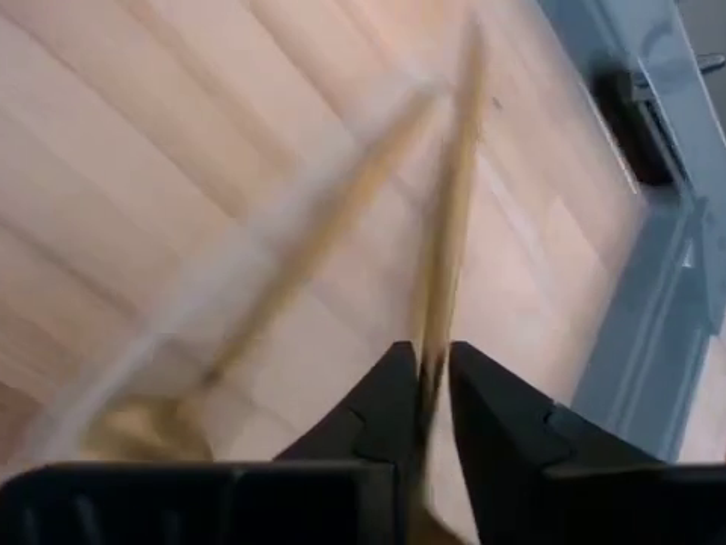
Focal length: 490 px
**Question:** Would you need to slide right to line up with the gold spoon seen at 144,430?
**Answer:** No

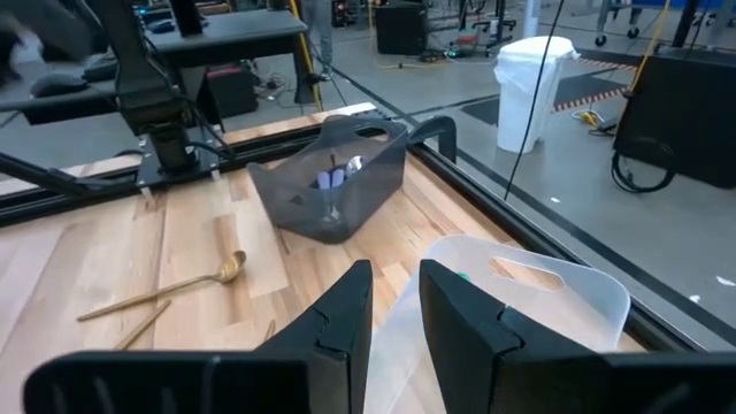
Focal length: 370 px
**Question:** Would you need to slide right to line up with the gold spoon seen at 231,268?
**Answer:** No

